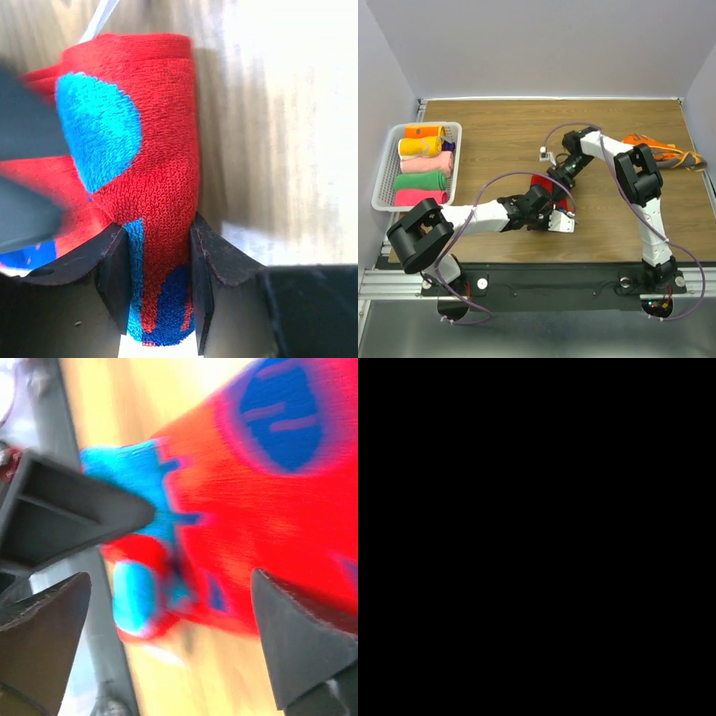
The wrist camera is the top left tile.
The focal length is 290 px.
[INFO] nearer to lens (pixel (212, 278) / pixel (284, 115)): pixel (212, 278)
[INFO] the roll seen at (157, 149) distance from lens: 4.5 inches
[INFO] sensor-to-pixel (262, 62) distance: 4.9 inches
